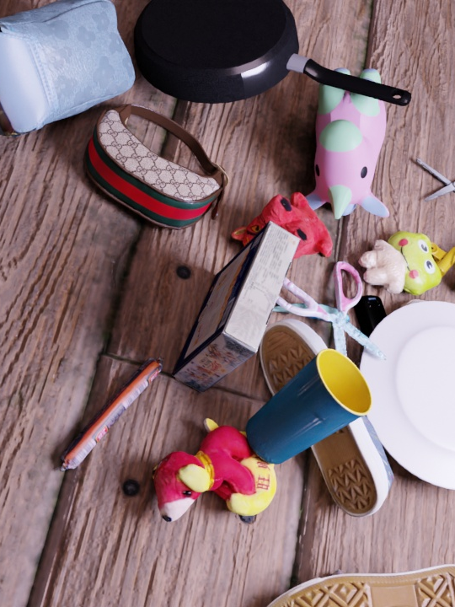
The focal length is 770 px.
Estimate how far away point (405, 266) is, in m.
0.99
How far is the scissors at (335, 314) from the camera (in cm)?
92.5
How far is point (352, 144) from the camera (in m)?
0.95
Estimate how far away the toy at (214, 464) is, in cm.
78.6
